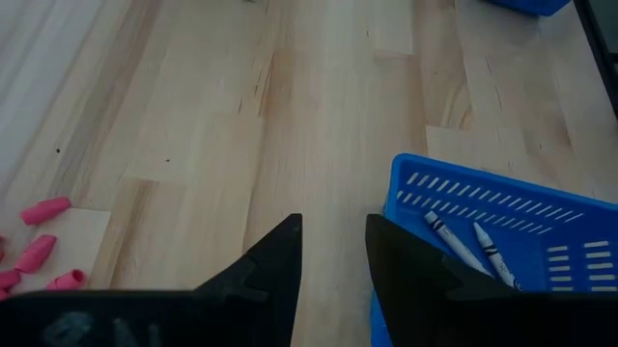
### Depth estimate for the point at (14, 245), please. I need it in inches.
8 in

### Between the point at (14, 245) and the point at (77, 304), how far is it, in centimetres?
23 cm

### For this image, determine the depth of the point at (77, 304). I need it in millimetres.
33 mm

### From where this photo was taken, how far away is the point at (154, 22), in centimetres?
28 cm

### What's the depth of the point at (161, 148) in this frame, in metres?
0.24 m

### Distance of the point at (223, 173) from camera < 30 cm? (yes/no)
yes

